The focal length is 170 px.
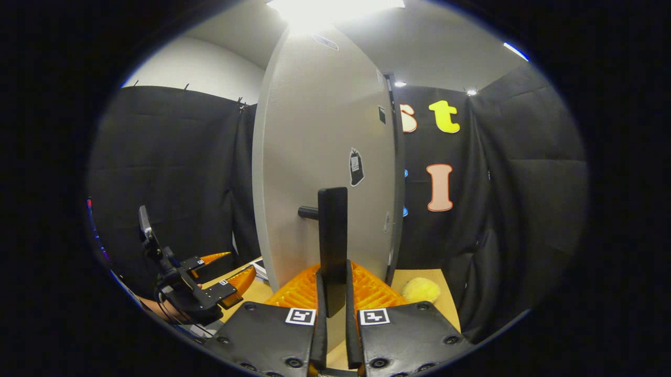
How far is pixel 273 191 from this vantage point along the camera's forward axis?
0.343 ft

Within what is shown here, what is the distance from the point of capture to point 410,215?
76.2cm

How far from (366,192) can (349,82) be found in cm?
17.0

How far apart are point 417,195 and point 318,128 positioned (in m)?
0.738

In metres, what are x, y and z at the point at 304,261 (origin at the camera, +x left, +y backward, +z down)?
(0.026, -0.128, 0.066)

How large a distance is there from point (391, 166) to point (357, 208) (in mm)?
161

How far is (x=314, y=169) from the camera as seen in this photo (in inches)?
5.35

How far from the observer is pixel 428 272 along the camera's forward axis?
632mm

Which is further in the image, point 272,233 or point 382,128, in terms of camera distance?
point 382,128

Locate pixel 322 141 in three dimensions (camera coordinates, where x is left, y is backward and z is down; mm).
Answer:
(13, -141, -50)

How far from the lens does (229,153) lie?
1159 millimetres

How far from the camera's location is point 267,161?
99 mm

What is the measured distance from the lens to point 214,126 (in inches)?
38.74

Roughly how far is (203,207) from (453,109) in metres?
1.878

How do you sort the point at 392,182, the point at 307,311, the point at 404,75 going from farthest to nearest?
the point at 404,75
the point at 392,182
the point at 307,311

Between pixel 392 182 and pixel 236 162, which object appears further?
pixel 236 162

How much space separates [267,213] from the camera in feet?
0.333
